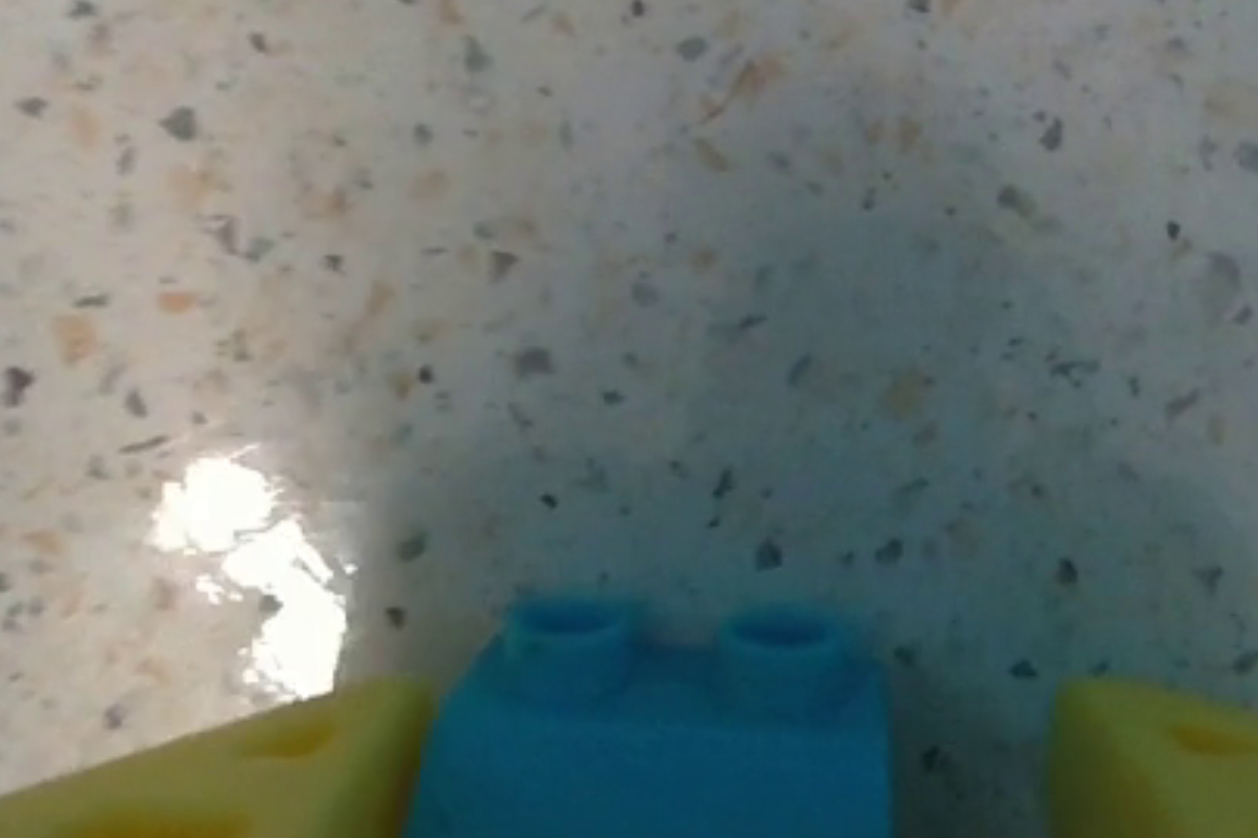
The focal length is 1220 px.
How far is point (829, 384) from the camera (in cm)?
9.6
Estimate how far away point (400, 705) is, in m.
0.08
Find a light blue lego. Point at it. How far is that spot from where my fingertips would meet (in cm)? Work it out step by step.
Where the fingertips would meet: pixel (741, 736), depth ≈ 9.3 cm
Light blue lego: pixel (646, 833), depth ≈ 8.1 cm
Forward = object depth - fingertip depth = 8.1 - 9.3 = -1.2 cm
Right of the fingertips ≈ -0.7 cm
Down from the fingertips ≈ 0.2 cm
Straight-line distance = sqrt(forward^2 + right^2 + down^2) = sqrt((-1.2)^2 + (-0.7)^2 + 0.2^2) = 1.4 cm
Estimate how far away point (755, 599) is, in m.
0.10
